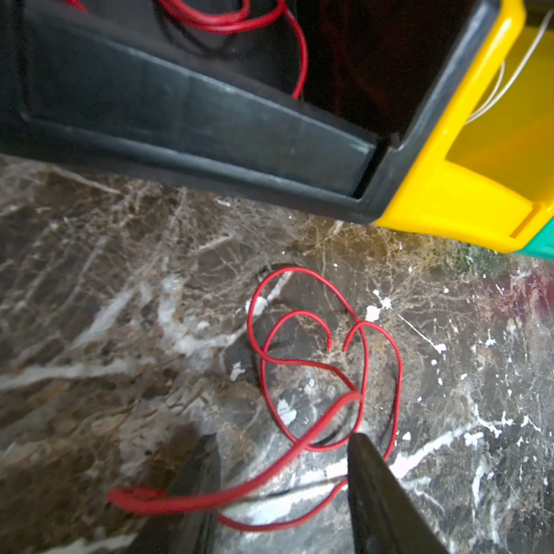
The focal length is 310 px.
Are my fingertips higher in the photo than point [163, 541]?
yes

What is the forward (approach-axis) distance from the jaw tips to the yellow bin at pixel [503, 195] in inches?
3.4 in

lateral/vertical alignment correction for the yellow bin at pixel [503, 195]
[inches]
right: 4.1 in, up: 2.1 in

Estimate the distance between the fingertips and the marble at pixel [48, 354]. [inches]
2.8 in

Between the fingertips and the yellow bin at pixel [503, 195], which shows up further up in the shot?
the yellow bin at pixel [503, 195]

